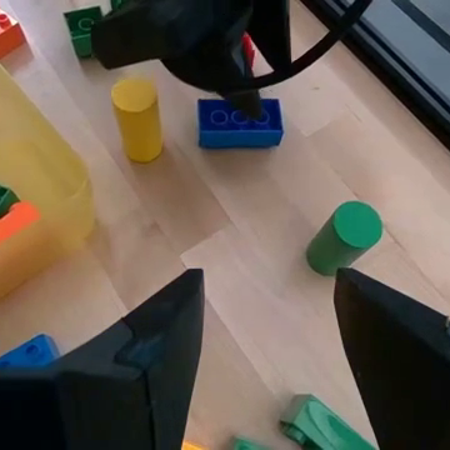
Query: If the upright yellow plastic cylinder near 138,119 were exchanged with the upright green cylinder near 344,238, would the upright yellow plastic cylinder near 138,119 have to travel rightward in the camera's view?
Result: Yes.
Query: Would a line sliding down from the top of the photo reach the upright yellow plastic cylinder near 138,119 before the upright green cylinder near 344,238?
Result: Yes.
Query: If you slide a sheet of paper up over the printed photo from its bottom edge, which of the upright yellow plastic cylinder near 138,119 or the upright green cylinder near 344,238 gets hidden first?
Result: The upright green cylinder.
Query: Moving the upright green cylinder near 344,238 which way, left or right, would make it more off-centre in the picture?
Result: Right.
